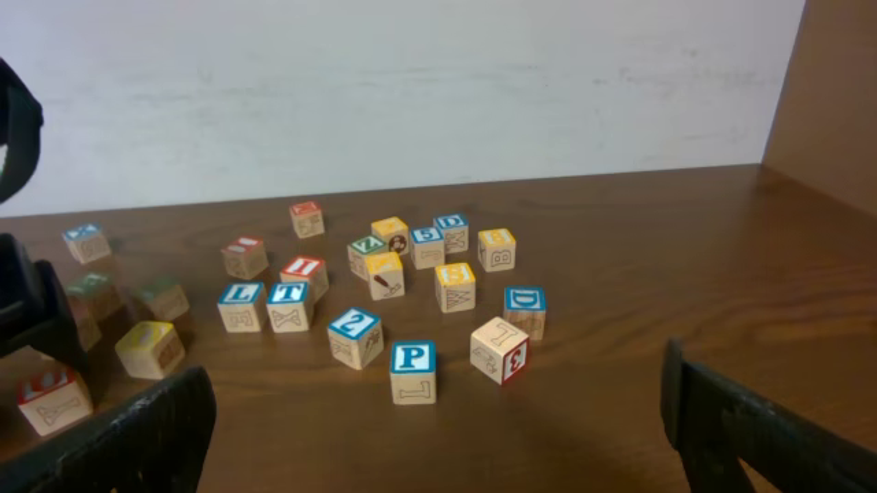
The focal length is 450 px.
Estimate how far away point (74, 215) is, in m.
0.582
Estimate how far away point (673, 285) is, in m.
0.409
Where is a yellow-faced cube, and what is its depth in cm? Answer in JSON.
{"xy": [151, 351], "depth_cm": 31.3}
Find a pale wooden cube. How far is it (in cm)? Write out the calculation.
Location: (413, 356)
Endpoints: (413, 341), (413, 403)
Size in the image = 403 - 341 = 62 px
Real size ~ 4.1 cm
Depth = focal length * real size / size in the image = 450 * 4.1 / 62 = 29.8 cm
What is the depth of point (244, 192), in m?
0.601
